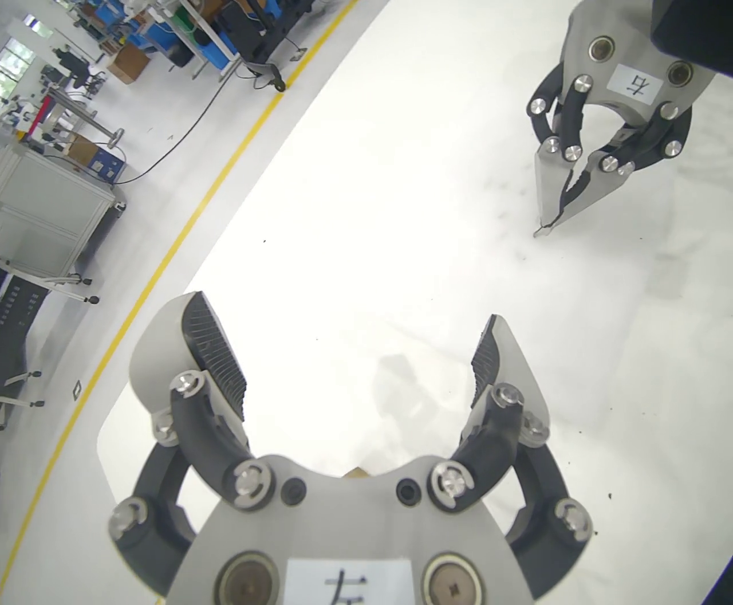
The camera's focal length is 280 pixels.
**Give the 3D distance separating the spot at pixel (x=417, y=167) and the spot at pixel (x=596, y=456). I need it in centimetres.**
about 30.2 cm

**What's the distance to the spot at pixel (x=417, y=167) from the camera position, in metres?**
about 0.302 m

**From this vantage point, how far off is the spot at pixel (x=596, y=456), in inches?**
about 7.0 in

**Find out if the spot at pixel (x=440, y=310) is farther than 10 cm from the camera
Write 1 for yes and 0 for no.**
1

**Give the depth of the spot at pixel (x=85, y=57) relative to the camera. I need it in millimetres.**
about 4102 mm

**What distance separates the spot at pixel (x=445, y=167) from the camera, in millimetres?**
about 287 mm

